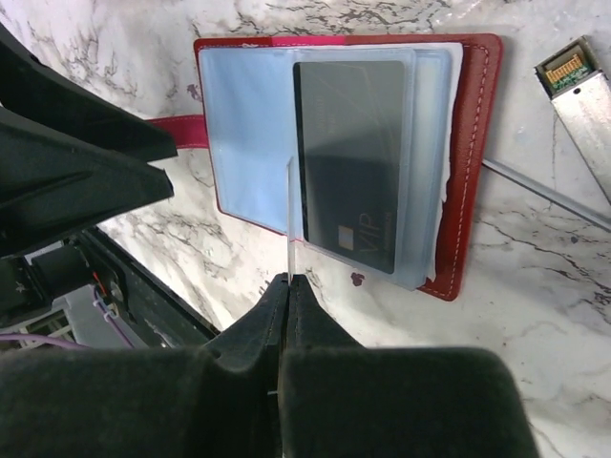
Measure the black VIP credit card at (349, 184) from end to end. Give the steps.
Actual size ≈ 8.4 cm
Edges: (349, 61), (349, 258)
Apparent size = 258 − 61 = 197 px
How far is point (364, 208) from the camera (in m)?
0.159
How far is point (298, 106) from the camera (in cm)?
16.4
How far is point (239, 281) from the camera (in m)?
0.283
